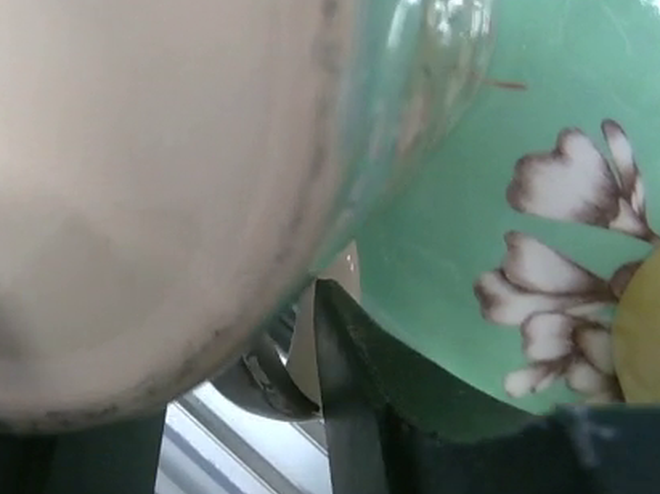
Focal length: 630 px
Estimate the true distance between the surface at (161, 93) and the surface at (439, 252). (in centimetres)

14.5 cm

Between the surface at (47, 350) and the surface at (427, 220), which is at greater depth?

the surface at (427, 220)

Tell me how far into the scene the surface at (2, 297) sits, measured from the camera. (in centimetres)

5.7 cm

If I'm looking through this camera, how far away is the surface at (161, 93)? (in centimetres)

4.9 cm

From this vantage point, how far off is the surface at (272, 448)? (in centimetres)

22.8 cm

Need depth of the surface at (355, 491) from the camera. (in centimetres)

8.0 cm

How far is the surface at (439, 252) from me, looking through this camera? (in centimetres)

18.7 cm

